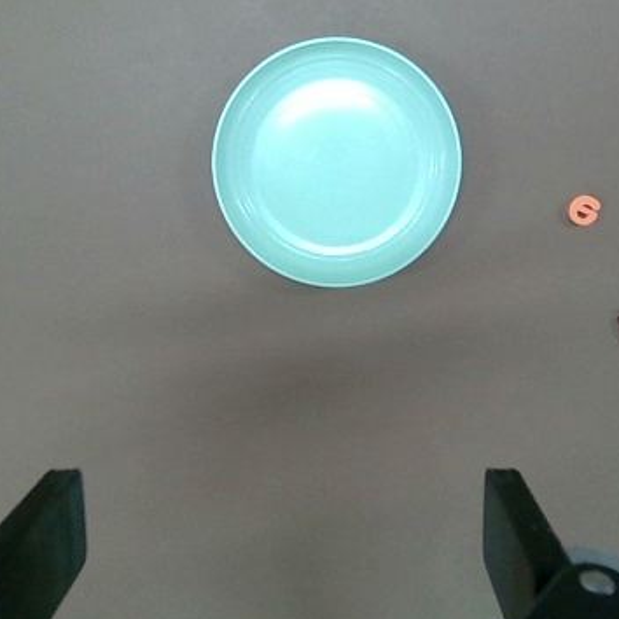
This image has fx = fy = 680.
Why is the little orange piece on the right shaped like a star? It isn't; it's a curved, character-like shape.
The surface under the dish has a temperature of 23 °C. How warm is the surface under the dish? 23 °C
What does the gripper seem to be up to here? It is open above the surface and not holding anything, so the task isn't clear yet.
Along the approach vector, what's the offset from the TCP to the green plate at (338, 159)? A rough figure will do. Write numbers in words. forty centimetres
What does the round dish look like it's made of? Glossy plastic or glazed ceramic.
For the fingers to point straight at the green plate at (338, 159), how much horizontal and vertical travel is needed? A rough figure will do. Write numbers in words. two centimetres to the right, eight centimetres up
